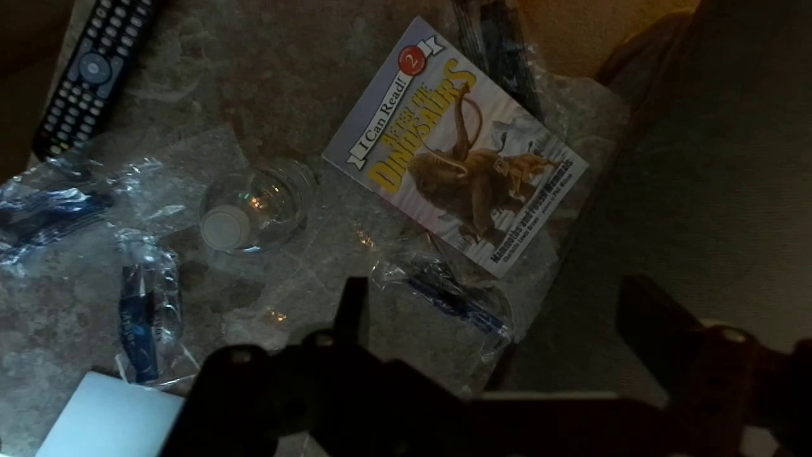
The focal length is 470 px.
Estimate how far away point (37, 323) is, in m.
0.497
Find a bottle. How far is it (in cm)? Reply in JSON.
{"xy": [257, 198], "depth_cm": 32.6}
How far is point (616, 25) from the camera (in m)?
0.995
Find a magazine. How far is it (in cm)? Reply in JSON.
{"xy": [441, 145], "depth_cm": 45.0}
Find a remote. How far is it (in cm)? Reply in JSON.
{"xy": [117, 27], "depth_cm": 41.2}
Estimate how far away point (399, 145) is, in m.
0.442
